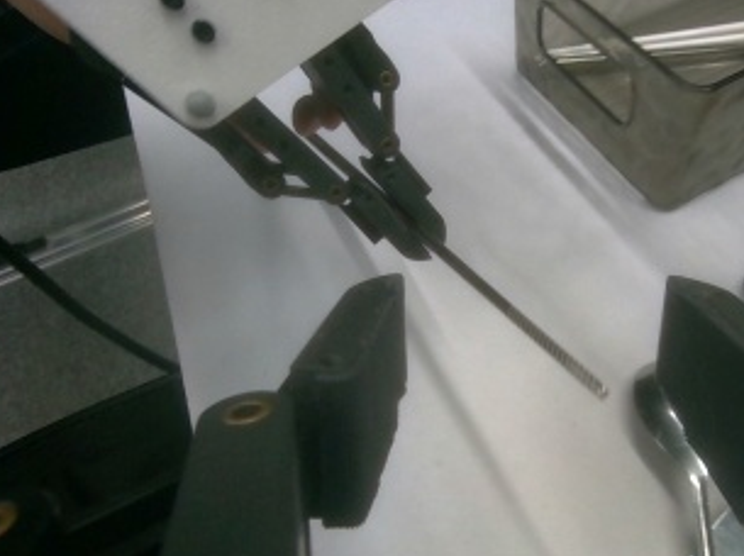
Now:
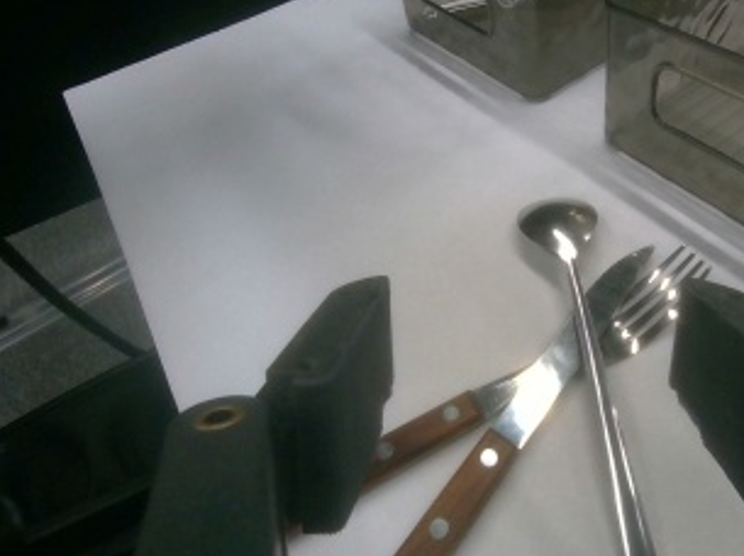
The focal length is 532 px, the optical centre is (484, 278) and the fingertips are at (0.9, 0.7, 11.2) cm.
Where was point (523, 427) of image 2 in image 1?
out of view
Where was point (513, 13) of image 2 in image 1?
[664, 114]
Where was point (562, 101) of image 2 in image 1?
[692, 214]
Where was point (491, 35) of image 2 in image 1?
[626, 125]
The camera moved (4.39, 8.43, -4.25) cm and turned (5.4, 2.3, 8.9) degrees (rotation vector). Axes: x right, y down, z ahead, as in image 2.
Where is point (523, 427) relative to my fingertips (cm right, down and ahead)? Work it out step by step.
Same point in image 1: out of view, so can't triangulate
Estimated depth: about 19.0 cm
Right of the camera = (x - centre x) * depth / focal length = (523 - 484) * 19.0 / 532 = 1.4 cm
Down from the camera = (y - centre y) * depth / focal length = (427 - 278) * 19.0 / 532 = 5.3 cm
From the fingertips = (right, down, depth) - fingertips = (1.4, 5.3, 19.0) - (0.9, 0.7, 11.2) = (0.5, 4.6, 7.8) cm
Between the fingers? no
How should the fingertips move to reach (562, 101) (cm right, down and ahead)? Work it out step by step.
Same point in image 1: (692, 214)
Lens distortion: small
With the camera's turn undone = (692, 214) rotated by (-5.4, -2.3, -8.9) degrees = (658, 236)
Shift in y = 236 - 101 = 135 px
Pixels from centre = 236 - 278 = -42 px
Depth = (focal length * move down - pixels from centre * move ahead) / shift = (532 * 8.43 - (-42) * (-4.25)) / 135 = (4484.76 - 178.5) / 135 = 4306.26 / 135 = 31.9 cm
Right of the camera = (x - centre x) * depth / focal length = (562 - 484) * 31.9 / 532 = 4.7 cm
Down from the camera = (y - centre y) * depth / focal length = (101 - 278) * 31.9 / 532 = -10.6 cm
From the fingertips = (right, down, depth) - fingertips = (4.7, -10.6, 31.9) - (0.9, 0.7, 11.2) = (3.8, -11.3, 20.7) cm
Between the fingers? no
